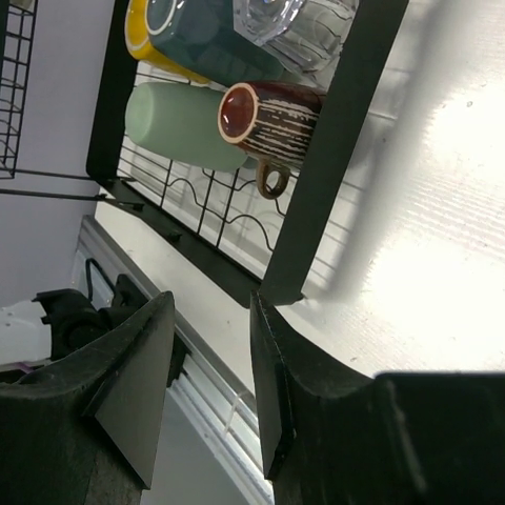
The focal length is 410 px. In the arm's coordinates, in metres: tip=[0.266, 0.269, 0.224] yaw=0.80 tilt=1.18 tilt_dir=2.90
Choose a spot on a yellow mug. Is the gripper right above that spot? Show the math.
Yellow mug: pixel (138, 44)
Going straight down, the gripper lands at: (459, 286)
Offset right in the picture ≈ -0.234 m
Offset up in the picture ≈ 0.230 m
Picture right, in the arm's axes = (cos(yaw), sin(yaw)) = (cos(0.80), sin(0.80)) = (0.697, 0.717)
Picture up, in the arm's axes = (-sin(yaw), cos(yaw)) = (-0.717, 0.697)
Move = offset right · picture right + offset up · picture up = -0.234 · (0.697, 0.717) + 0.230 · (-0.717, 0.697) = (-0.328, -0.007) m
New position = tip + move = (0.266, 0.269) + (-0.328, -0.007) = (-0.062, 0.262) m
Length of the move = √((-0.328)² + (-0.007)²) = 0.328 m
Lined up (within 0.02 m)? 0.328 ≥ 0.02, so no
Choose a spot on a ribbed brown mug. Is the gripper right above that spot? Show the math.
Ribbed brown mug: pixel (266, 116)
Going straight down, the gripper lands at: (459, 286)
Offset right in the picture ≈ -0.073 m
Offset up in the picture ≈ 0.114 m
Picture right, in the arm's axes = (cos(yaw), sin(yaw)) = (cos(0.80), sin(0.80)) = (0.697, 0.717)
Picture up, in the arm's axes = (-sin(yaw), cos(yaw)) = (-0.717, 0.697)
Move = offset right · picture right + offset up · picture up = -0.073 · (0.697, 0.717) + 0.114 · (-0.717, 0.697) = (-0.133, 0.027) m
New position = tip + move = (0.266, 0.269) + (-0.133, 0.027) = (0.133, 0.296) m
Length of the move = √((-0.133)² + 0.027²) = 0.136 m
Lined up (within 0.02 m)? 0.136 ≥ 0.02, so no
